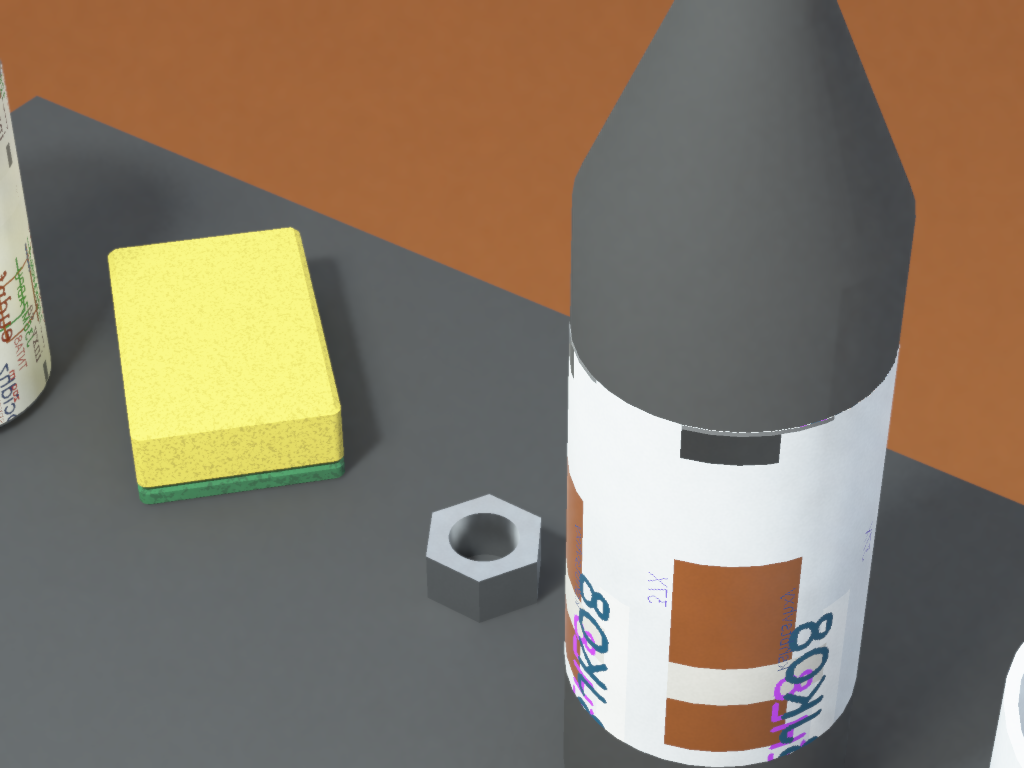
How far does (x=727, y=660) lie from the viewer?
0.56 meters

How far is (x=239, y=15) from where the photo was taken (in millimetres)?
2624

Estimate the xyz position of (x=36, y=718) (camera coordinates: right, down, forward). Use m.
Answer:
(-0.132, 0.093, 0.650)

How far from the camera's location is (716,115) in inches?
18.92

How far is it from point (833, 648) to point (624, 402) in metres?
0.10

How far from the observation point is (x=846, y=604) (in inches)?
22.27

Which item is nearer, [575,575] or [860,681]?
[575,575]

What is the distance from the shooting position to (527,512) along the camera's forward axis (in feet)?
2.26

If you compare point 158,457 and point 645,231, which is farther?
point 158,457

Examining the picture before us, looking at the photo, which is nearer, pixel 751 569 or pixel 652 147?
pixel 652 147

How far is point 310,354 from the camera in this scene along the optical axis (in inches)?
28.64

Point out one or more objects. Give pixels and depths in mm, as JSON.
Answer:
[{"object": "nut", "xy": [488, 579], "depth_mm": 668}]

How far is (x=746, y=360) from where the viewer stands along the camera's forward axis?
0.50 meters

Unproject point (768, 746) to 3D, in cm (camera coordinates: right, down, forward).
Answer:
(6.4, 9.0, 58.1)

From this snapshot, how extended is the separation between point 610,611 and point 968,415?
5.151 ft

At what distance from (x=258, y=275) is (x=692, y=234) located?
0.30 metres

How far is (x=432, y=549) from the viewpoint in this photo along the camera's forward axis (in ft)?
2.22

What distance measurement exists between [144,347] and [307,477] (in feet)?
0.22
